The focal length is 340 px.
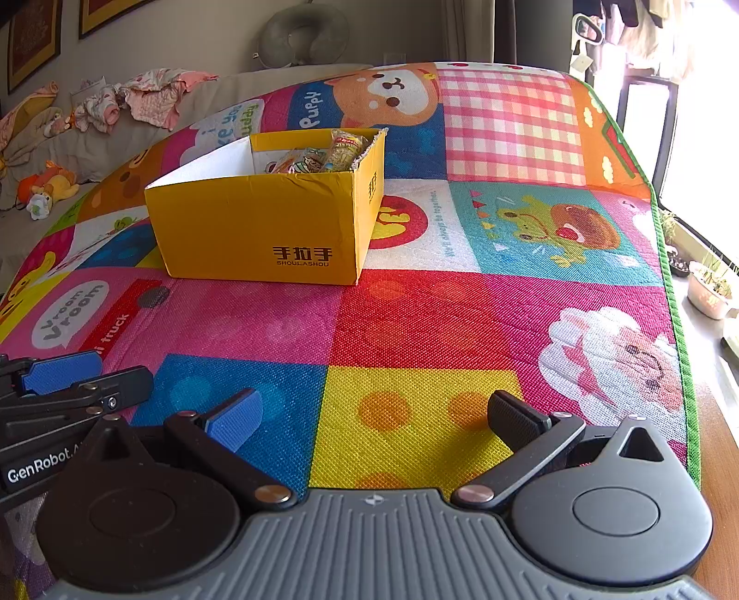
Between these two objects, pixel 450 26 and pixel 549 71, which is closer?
pixel 549 71

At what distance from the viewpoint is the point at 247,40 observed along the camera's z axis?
907 millimetres

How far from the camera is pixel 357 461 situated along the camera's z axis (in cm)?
13.4

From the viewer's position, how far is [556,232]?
0.311 metres

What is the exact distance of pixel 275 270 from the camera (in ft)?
0.746

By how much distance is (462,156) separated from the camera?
381 mm

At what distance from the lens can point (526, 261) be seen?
267 mm

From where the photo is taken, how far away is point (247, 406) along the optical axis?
0.378 feet

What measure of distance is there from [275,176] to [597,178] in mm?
422

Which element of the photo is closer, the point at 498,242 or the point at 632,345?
the point at 632,345

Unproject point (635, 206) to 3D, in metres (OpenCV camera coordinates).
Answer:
(0.351, -0.144, 0.353)

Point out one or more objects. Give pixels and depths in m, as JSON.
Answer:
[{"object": "patchwork play mat", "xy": [415, 323], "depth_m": 0.205}]

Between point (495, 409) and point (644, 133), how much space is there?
305.0cm

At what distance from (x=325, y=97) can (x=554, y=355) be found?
1.325ft

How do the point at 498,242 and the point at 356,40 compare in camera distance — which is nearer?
the point at 498,242

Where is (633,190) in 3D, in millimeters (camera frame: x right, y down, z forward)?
(370, -175, 370)

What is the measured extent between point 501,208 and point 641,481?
33.9 centimetres

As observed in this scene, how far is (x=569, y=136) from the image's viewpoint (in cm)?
37.0
